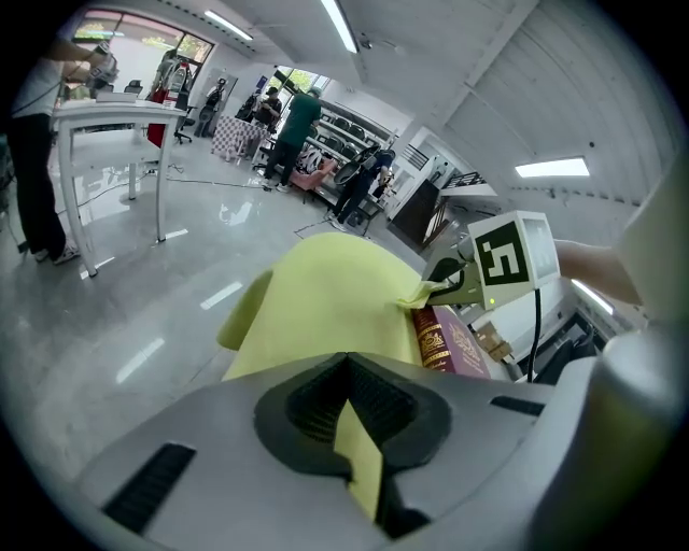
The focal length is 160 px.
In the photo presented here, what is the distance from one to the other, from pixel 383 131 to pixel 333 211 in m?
1.78

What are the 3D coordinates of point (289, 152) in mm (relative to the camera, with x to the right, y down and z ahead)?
(-861, -1923, 2118)

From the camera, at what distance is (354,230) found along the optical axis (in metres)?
2.98

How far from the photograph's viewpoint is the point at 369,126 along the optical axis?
240.4 centimetres

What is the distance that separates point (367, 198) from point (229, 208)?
7.263ft

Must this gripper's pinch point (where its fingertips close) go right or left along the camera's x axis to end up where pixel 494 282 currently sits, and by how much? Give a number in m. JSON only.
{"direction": "right", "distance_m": 0.154}

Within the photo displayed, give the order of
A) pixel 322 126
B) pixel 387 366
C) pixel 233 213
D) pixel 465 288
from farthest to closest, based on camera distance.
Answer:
pixel 322 126 > pixel 233 213 > pixel 465 288 > pixel 387 366

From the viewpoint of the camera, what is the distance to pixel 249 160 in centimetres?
270.3

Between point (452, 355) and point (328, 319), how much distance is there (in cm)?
16.3

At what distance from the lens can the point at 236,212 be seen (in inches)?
54.40

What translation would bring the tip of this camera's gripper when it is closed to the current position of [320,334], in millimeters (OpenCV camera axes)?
(-32, 9, 50)

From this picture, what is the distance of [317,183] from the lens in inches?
100.75

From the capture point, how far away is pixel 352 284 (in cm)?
25.1

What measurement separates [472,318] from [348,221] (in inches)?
132.86

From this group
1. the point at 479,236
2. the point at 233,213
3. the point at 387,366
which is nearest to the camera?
the point at 387,366

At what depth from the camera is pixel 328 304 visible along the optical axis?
0.20 metres

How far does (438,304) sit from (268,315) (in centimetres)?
24.7

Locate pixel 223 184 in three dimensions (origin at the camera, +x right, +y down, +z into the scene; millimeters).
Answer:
(-1490, -1113, 1577)

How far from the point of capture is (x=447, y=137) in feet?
7.71

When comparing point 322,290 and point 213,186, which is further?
point 213,186

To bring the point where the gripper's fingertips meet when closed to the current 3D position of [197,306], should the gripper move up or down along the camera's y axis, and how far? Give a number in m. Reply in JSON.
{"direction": "down", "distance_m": 0.118}

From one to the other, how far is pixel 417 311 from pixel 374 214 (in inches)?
123.26

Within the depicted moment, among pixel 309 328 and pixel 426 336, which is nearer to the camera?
pixel 309 328

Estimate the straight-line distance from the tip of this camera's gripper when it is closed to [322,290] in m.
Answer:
0.11

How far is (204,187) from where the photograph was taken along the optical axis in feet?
4.34

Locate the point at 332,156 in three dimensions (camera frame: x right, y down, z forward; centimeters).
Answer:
(-22.9, -230.6, 275.0)

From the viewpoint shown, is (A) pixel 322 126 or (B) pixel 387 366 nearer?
(B) pixel 387 366
